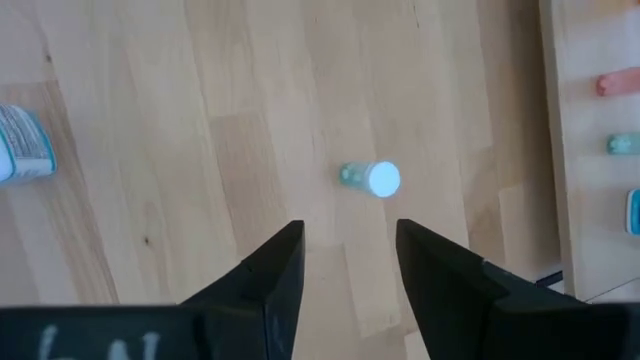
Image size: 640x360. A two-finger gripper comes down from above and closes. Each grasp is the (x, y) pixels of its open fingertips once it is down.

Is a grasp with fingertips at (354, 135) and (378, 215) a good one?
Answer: Yes

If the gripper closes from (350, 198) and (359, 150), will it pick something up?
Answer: Yes

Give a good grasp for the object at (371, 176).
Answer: [[361, 205], [370, 148]]

